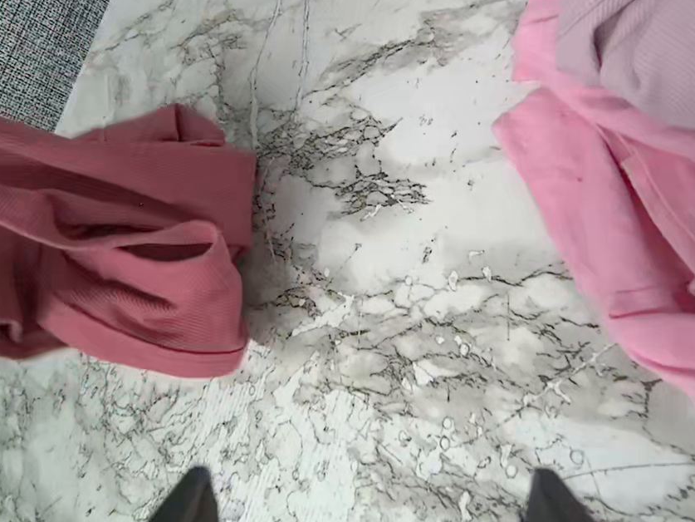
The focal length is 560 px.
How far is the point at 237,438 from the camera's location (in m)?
0.353

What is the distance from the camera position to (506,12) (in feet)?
0.986

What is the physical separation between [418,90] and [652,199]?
158mm

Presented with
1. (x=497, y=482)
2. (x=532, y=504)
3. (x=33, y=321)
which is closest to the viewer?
(x=532, y=504)

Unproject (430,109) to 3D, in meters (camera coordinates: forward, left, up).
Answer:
(0.319, -0.049, 0.085)

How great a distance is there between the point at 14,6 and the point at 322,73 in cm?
50.8

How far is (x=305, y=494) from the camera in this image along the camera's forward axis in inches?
12.25

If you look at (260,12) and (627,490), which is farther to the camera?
(260,12)

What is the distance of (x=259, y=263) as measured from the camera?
0.380 meters

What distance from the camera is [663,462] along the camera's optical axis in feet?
0.694

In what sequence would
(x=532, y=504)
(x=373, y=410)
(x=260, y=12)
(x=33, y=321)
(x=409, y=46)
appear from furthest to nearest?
(x=260, y=12) → (x=409, y=46) → (x=33, y=321) → (x=373, y=410) → (x=532, y=504)

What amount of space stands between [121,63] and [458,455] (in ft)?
1.756

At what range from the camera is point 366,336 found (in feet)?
1.017

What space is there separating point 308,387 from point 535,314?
136 millimetres

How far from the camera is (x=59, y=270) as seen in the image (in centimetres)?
30.9

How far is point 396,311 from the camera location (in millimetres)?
301

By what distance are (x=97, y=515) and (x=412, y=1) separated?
15.47 inches

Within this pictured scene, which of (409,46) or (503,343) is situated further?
(409,46)

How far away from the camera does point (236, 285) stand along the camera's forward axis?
1.072 ft

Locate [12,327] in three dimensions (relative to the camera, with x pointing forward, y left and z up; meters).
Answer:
(0.310, 0.176, -0.030)

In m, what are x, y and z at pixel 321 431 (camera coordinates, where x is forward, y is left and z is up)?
(0.315, 0.013, -0.083)

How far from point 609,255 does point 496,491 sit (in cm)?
10.5

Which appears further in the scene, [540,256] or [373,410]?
[373,410]
